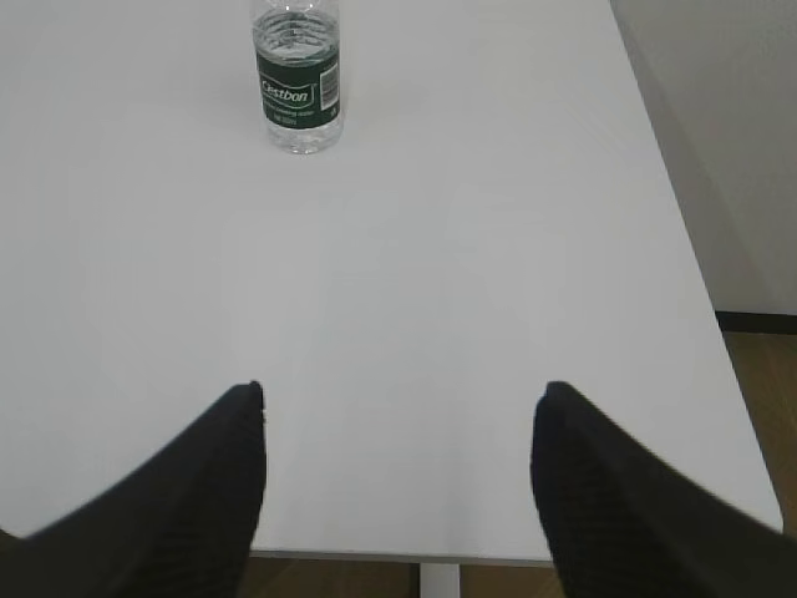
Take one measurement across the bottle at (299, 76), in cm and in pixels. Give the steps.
Physical span: about 5.3 cm
Endpoints: (259, 78), (339, 75)
Span in pixels = sqrt((339 - 259)^2 + (78 - 75)^2) = 80 px
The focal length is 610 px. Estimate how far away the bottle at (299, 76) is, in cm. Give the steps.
Depth = focal length * physical span / span in pixels = 610 * 5.3 / 80 = 40.4 cm
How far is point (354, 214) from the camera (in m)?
0.427
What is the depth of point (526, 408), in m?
0.347
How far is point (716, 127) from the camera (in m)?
0.827
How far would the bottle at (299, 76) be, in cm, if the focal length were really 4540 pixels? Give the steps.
Depth = focal length * physical span / span in pixels = 4540 * 5.3 / 80 = 300.8 cm
